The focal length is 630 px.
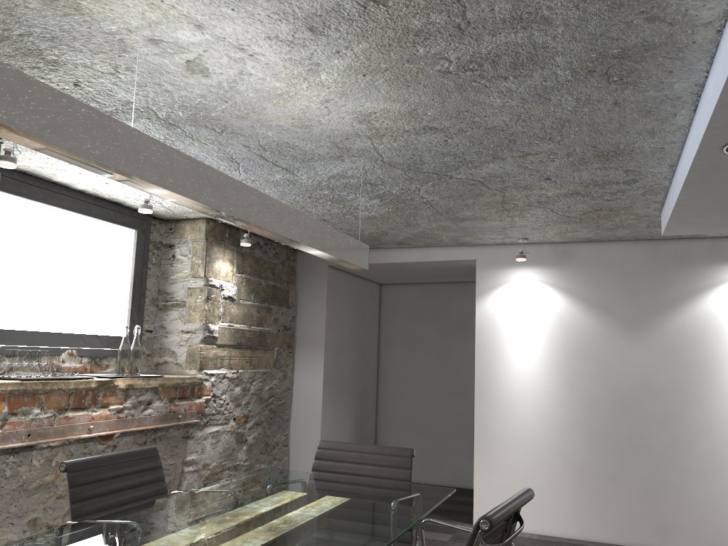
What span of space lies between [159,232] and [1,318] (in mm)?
1327

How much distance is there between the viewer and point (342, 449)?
9.56ft

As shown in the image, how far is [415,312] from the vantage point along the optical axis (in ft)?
21.5

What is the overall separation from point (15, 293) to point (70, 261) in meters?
0.41

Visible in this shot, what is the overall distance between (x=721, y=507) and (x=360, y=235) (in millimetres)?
3096

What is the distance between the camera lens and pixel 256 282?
4901mm

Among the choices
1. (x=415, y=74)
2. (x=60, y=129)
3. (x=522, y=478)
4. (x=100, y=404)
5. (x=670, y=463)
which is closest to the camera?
(x=60, y=129)

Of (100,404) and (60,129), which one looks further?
(100,404)

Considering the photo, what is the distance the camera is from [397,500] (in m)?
2.34

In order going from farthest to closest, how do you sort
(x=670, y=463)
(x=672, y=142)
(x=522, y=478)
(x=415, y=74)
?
(x=522, y=478) > (x=670, y=463) > (x=672, y=142) > (x=415, y=74)

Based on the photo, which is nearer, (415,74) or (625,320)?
(415,74)

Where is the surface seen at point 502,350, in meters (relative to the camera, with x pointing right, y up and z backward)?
(1.06, -0.59, -4.85)

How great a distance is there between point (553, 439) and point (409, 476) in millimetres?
2251

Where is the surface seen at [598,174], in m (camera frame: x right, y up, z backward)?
(1.13, 0.48, -3.05)

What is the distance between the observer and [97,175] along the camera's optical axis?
3402 mm

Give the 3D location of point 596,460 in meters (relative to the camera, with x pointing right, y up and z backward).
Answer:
(1.66, -1.34, -4.50)

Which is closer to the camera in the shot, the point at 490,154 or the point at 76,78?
the point at 76,78

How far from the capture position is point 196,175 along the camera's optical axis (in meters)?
1.68

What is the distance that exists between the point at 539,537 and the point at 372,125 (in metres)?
3.39

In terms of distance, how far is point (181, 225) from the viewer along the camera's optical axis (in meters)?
4.41

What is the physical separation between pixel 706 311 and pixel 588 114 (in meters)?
2.71

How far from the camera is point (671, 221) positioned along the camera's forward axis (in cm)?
339

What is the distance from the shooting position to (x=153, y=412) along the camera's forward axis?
12.3 feet
